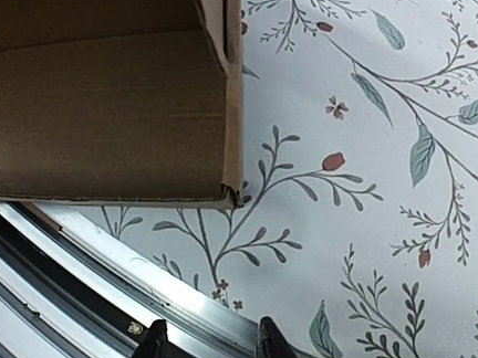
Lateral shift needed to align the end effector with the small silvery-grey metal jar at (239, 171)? Not in this picture.
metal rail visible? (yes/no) Yes.
